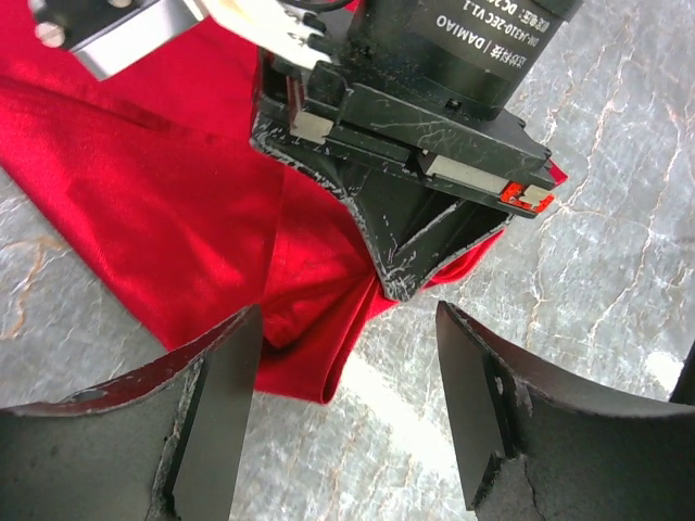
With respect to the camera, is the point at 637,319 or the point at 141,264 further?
the point at 637,319

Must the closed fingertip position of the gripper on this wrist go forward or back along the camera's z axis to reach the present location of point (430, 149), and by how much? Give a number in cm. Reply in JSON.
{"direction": "back", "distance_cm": 2.7}

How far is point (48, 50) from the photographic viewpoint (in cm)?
18.4

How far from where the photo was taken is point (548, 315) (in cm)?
25.8

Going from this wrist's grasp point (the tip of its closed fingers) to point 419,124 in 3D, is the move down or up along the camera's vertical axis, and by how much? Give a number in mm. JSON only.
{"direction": "up", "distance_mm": 56}

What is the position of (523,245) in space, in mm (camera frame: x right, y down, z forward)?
(105, -10, 263)

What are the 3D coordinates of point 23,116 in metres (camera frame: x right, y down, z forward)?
(-0.137, -0.060, 0.175)

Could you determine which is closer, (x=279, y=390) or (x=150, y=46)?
(x=150, y=46)

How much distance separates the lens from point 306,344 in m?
0.19

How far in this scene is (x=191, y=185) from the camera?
0.19 meters

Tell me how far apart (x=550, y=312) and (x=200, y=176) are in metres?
0.21

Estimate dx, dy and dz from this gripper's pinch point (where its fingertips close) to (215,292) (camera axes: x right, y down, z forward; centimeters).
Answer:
(-6.0, -0.5, 3.9)

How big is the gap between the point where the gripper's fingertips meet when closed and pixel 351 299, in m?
0.05

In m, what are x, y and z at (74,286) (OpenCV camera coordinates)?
(-0.115, 0.010, 0.174)

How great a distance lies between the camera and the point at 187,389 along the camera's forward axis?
8.2cm

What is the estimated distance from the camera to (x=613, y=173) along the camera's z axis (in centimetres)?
30.8

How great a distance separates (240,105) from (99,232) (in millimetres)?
89

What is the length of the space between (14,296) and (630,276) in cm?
34.7

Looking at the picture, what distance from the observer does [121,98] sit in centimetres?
19.2

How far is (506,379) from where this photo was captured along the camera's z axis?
84mm

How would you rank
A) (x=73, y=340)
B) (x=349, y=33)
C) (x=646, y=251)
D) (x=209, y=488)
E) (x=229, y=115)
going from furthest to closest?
1. (x=646, y=251)
2. (x=229, y=115)
3. (x=73, y=340)
4. (x=349, y=33)
5. (x=209, y=488)

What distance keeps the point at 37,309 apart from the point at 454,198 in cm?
17.0

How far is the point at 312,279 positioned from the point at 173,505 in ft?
0.43

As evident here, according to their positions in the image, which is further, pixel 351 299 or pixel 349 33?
pixel 351 299

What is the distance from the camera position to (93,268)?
0.576ft

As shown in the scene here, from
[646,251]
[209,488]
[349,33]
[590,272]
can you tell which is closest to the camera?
[209,488]

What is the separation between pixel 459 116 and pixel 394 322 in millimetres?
123
